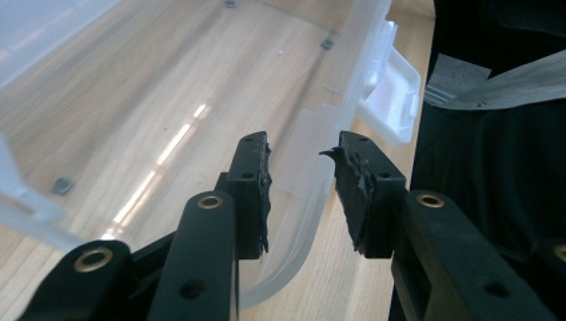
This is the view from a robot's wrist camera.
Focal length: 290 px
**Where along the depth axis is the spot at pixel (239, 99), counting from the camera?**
Somewhere near 26.0 centimetres.

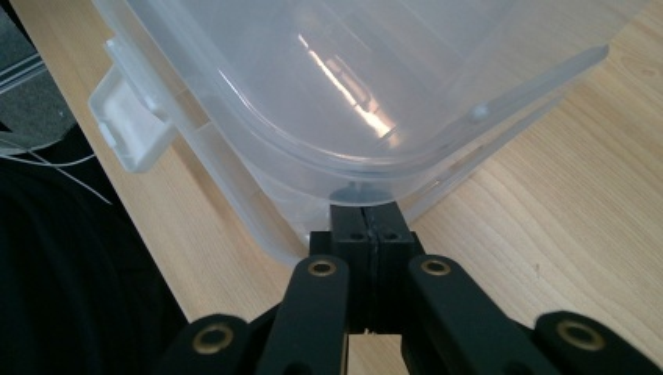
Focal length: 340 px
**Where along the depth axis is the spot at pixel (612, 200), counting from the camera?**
Somewhere near 25.1 centimetres.

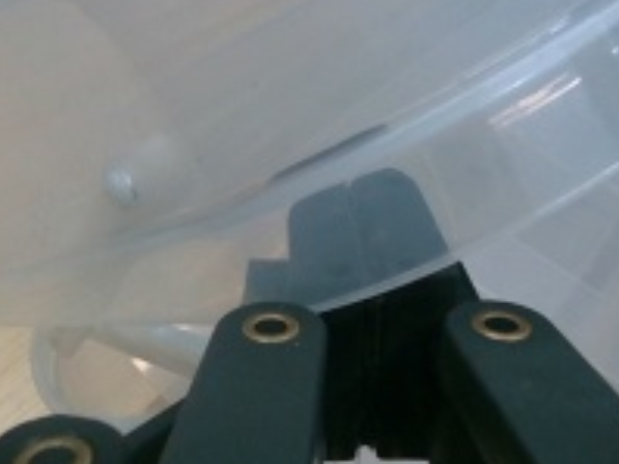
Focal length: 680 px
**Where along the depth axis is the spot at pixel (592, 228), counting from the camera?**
Somewhere near 40.0 centimetres.

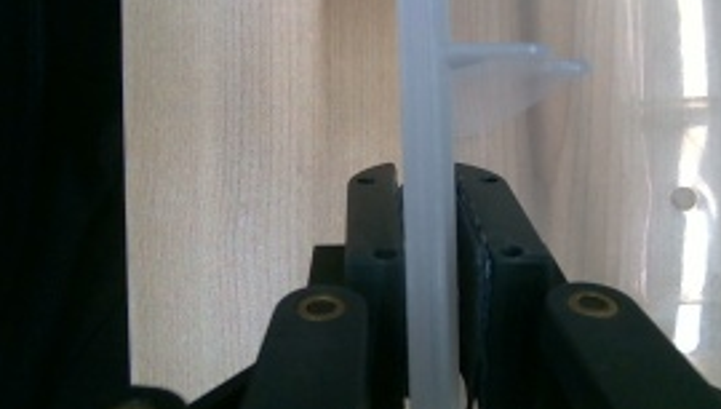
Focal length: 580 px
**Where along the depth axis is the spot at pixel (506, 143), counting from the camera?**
Somewhere near 16.0 centimetres.

